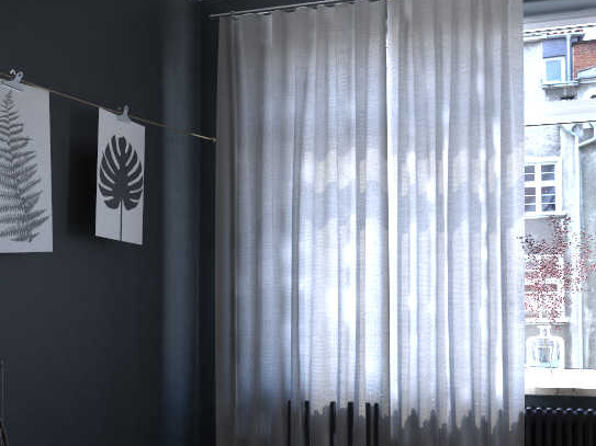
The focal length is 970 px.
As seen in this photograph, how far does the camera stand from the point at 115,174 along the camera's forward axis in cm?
442

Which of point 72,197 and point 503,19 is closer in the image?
point 72,197

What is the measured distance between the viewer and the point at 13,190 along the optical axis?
12.3 feet

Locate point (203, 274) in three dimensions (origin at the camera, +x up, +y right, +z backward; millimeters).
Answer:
(-286, -523, -5373)

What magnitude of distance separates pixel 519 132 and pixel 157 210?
1837 millimetres

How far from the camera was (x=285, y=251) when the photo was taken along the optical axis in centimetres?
506

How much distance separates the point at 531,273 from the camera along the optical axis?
4625 mm

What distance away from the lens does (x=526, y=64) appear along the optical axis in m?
5.07

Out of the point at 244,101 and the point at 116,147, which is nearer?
the point at 116,147

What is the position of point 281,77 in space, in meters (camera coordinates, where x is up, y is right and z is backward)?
(0.75, -0.09, -5.12)

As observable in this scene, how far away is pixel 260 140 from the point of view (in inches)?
203

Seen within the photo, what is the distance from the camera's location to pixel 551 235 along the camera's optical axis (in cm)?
493

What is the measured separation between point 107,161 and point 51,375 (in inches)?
38.6

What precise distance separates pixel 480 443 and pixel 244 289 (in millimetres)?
1458

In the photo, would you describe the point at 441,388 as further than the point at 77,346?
Yes

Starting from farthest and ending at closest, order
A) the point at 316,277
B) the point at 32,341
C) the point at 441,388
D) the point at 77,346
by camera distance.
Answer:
the point at 316,277 → the point at 441,388 → the point at 77,346 → the point at 32,341

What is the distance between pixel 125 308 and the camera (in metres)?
4.65

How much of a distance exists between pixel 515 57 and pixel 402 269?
1138 mm

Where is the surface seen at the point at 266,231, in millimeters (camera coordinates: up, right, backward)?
(-47, -167, -5106)

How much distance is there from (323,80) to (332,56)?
0.48ft

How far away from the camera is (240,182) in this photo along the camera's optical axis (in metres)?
5.19

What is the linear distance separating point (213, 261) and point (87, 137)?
1217 mm

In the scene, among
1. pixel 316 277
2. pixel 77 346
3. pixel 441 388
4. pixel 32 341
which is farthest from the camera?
pixel 316 277
